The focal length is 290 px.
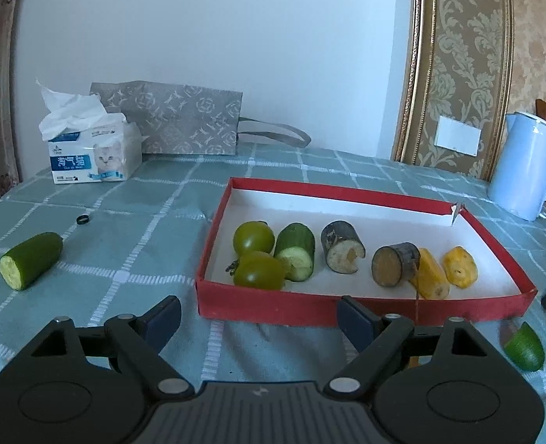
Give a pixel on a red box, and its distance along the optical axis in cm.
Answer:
(314,311), 17.9 cm

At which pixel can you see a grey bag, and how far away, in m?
[173, 121], 0.467 m

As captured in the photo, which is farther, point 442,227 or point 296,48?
point 296,48

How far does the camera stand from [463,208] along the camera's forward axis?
1.125 feet

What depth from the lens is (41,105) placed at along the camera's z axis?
67.4cm

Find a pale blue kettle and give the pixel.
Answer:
[528, 171]

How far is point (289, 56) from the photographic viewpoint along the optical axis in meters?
0.688

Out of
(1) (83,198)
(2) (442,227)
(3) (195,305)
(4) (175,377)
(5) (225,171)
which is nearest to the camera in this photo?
(4) (175,377)

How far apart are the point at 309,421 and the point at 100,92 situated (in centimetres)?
56.5

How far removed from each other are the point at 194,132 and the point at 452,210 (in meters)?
0.431

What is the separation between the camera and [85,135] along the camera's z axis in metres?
0.337

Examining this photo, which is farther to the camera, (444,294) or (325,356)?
(444,294)

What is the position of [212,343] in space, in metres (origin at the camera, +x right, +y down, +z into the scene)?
(-0.038, 0.076, 0.170)

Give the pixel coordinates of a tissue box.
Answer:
[93, 157]

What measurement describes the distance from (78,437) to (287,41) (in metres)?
0.823

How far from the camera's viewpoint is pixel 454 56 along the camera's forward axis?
598 millimetres

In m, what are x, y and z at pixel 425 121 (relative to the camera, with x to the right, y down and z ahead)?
(0.419, -0.275, 0.688)

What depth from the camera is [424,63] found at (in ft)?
1.993

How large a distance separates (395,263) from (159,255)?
200mm

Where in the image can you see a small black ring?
(83, 219)

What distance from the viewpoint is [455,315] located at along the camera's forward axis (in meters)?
0.186

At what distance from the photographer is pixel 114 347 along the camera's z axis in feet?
0.254
